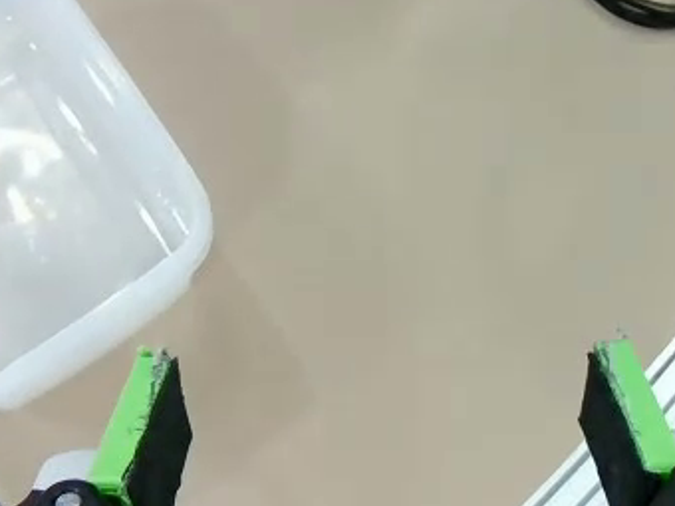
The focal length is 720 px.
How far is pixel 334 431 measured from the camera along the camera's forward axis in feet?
1.56

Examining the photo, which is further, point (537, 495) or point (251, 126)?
point (251, 126)

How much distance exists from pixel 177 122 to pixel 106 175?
0.07 m

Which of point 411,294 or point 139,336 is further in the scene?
point 411,294

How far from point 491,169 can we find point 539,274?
0.09m

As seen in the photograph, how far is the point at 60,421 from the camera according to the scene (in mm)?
454

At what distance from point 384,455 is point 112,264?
227 millimetres

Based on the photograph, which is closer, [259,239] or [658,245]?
[259,239]

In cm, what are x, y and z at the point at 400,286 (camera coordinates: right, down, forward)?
(4.5, 2.5, 51.6)

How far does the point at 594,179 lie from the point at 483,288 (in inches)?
5.61

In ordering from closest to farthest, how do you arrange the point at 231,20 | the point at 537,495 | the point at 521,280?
the point at 537,495 < the point at 521,280 < the point at 231,20

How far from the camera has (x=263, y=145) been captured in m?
0.54

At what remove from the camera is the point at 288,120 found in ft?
1.82

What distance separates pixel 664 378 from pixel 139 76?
567 millimetres

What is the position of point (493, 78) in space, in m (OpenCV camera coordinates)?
(0.132, -0.148, 0.590)

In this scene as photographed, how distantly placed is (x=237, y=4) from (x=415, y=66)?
6.44 inches

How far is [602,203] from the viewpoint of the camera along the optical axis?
0.56 metres

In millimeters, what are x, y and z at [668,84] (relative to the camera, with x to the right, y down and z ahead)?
(310, -154, 613)

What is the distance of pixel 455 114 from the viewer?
0.57m

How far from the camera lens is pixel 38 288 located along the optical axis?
0.47 meters

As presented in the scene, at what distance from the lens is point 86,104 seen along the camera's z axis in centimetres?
52.2

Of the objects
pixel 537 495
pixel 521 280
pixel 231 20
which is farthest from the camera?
pixel 231 20

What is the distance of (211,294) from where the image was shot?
0.50 metres
